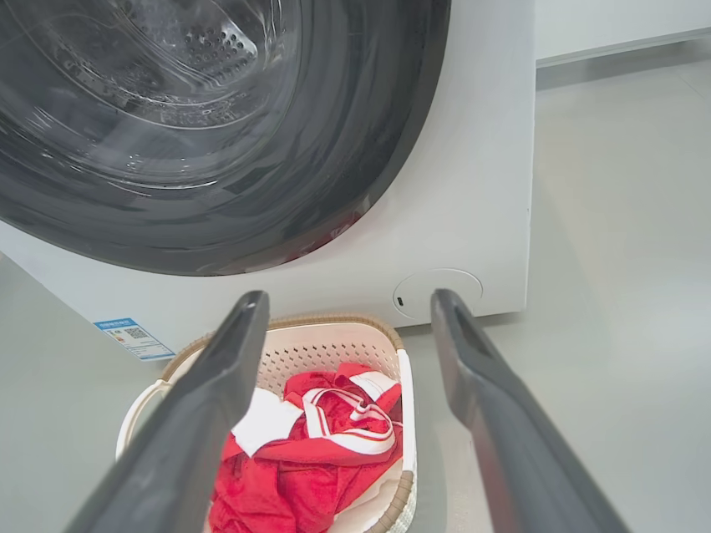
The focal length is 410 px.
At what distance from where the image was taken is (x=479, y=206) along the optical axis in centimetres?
43.6

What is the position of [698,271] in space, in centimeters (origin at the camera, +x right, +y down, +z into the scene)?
(48.4, 0.6, 56.5)

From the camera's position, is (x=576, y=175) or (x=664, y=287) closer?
(x=664, y=287)

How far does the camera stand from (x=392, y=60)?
318 mm

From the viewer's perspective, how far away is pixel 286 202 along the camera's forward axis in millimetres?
403

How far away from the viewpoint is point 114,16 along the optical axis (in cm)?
35.9

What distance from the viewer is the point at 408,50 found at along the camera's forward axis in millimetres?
312

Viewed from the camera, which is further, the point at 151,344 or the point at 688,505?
the point at 151,344

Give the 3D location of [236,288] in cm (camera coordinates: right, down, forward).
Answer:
(-15.0, 2.8, 52.1)

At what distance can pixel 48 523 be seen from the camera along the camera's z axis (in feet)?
1.835

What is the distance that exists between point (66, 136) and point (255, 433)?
347 mm

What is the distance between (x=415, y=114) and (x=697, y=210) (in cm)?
58.1

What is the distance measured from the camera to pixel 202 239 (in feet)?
1.413

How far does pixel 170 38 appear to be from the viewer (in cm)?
36.9

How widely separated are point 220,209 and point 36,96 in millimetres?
195

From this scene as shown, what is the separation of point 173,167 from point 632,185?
736 millimetres

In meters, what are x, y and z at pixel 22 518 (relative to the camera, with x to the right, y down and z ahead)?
(-0.498, 0.376, 0.585)

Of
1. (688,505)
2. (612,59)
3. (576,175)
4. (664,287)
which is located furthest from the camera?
(612,59)

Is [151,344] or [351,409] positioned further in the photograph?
[151,344]

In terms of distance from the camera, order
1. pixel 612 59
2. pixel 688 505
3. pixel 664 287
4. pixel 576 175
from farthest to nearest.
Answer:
1. pixel 612 59
2. pixel 576 175
3. pixel 664 287
4. pixel 688 505

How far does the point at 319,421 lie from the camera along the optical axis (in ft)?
1.427

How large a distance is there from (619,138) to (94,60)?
888mm

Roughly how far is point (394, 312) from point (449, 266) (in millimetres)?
103
